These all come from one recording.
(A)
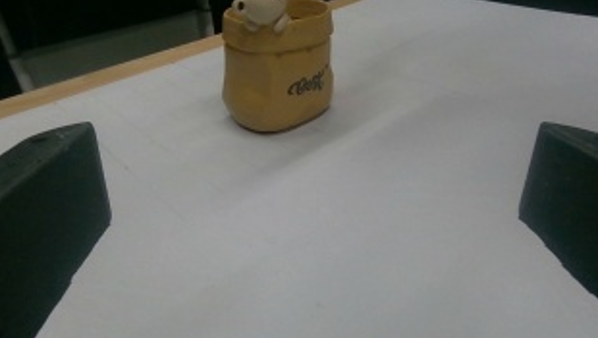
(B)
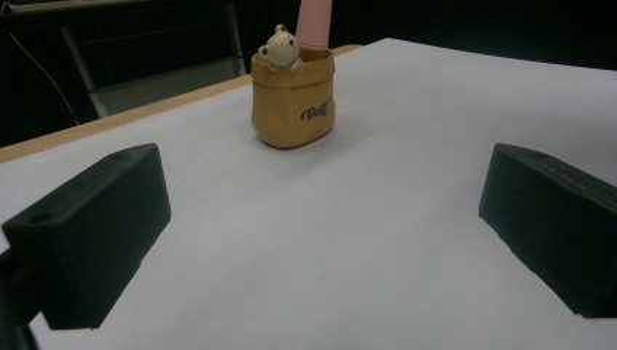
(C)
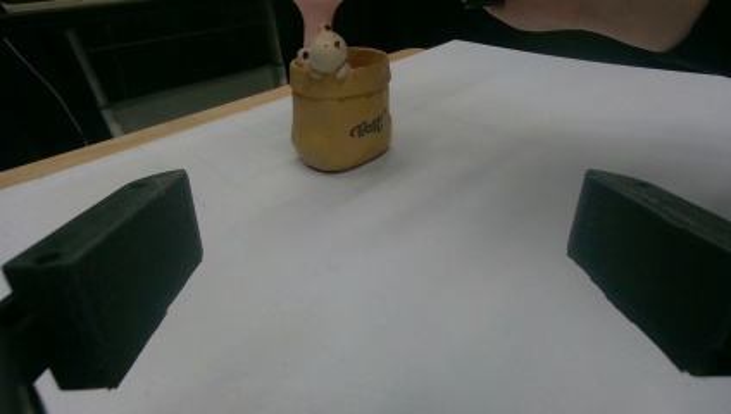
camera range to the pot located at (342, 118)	10.8 in
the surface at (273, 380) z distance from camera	6.2 in
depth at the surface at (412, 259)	8.5 in
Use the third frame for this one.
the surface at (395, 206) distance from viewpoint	10.2 in
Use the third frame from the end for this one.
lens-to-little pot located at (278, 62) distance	10.8 in
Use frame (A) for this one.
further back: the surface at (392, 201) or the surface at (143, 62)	the surface at (143, 62)
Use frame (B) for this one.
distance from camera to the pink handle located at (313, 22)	10.8 in
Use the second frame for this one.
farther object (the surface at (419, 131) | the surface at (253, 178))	the surface at (419, 131)
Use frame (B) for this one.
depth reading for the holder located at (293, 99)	10.9 in
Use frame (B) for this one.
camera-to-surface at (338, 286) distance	6.9 in
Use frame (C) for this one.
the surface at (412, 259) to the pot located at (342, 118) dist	4.8 in
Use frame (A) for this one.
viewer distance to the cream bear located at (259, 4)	9.7 in
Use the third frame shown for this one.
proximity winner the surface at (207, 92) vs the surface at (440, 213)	the surface at (440, 213)
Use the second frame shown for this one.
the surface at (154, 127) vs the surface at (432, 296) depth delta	7.6 in
